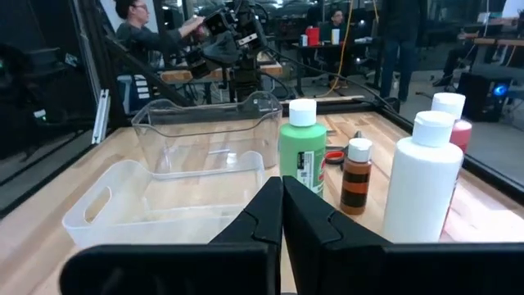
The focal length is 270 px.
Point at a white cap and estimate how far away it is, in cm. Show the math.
Pixel: (303, 106)
Edges: (289, 112), (315, 112)
Apparent size = 315 - 289 = 26 px
Actual size: about 2.6 cm
Depth = focal length * actual size / apparent size = 270 * 2.6 / 26 = 27.0 cm
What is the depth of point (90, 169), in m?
0.52
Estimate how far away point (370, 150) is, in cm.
32.6
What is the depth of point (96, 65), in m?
0.68
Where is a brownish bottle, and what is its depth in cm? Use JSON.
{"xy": [357, 162], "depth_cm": 32.7}
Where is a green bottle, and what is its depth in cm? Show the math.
Pixel: (303, 133)
Edges: (279, 145), (325, 148)
Apparent size = sqrt((325 - 279)^2 + (148 - 145)^2) = 46 px
Actual size: about 4.5 cm
Depth = focal length * actual size / apparent size = 270 * 4.5 / 46 = 26.4 cm
